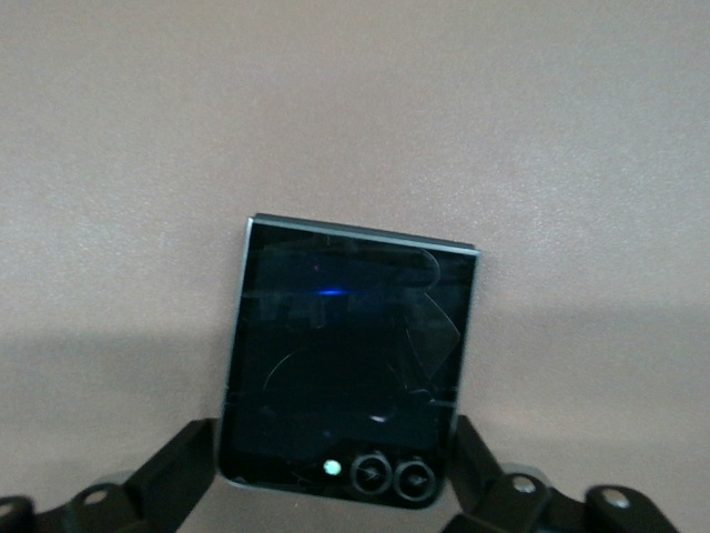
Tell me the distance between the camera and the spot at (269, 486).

12.9 cm

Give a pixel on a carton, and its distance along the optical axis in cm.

I'd need a view that shows the carton, and this one doesn't.

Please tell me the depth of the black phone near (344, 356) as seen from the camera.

12.9 cm

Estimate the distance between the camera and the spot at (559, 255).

14.6 cm

